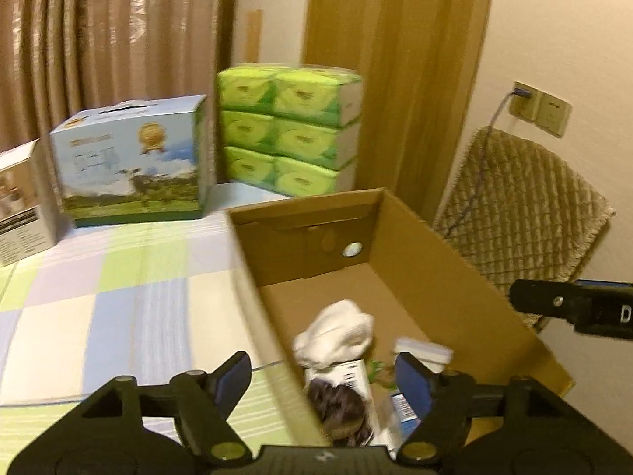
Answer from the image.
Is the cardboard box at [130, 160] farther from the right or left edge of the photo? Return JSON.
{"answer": "right"}
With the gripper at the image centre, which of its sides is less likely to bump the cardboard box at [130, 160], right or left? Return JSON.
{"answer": "right"}
